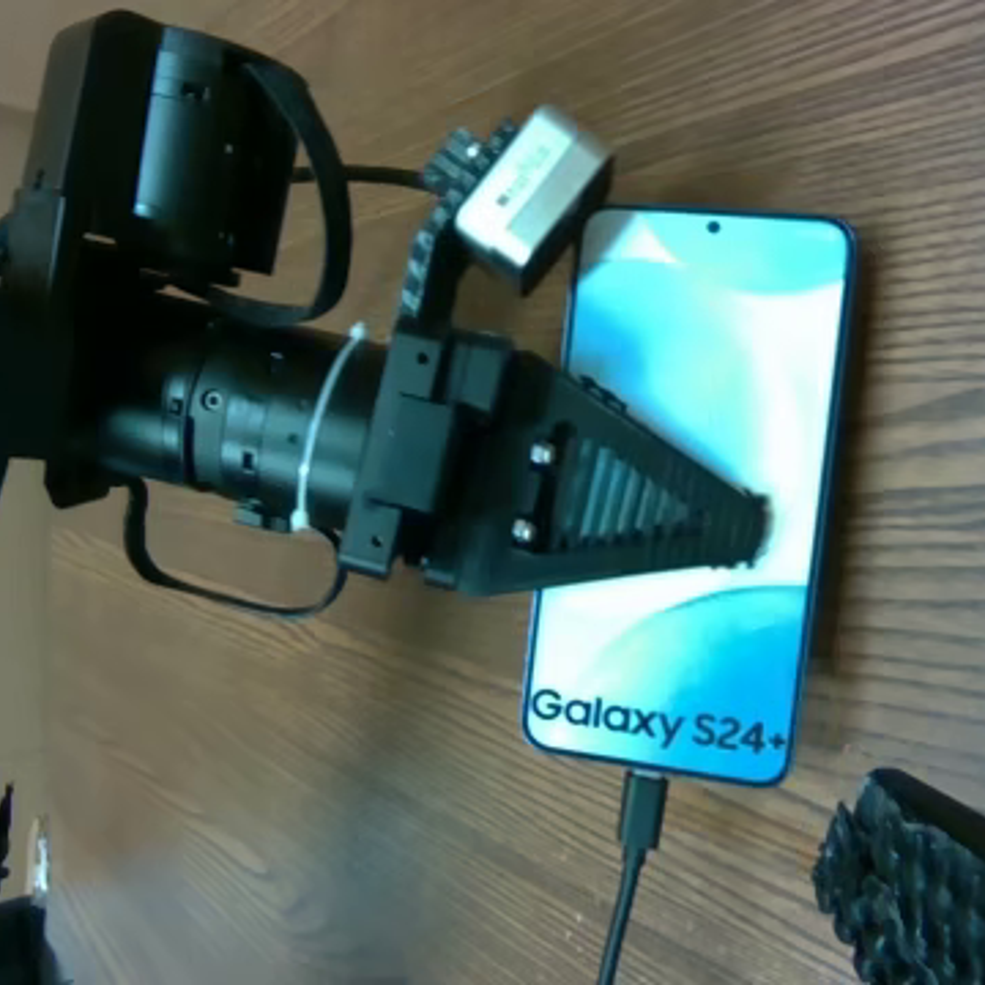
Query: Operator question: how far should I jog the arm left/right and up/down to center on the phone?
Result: right: 7.5 cm and up: 1.6 cm
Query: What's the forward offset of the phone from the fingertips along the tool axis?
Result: 17.5 cm
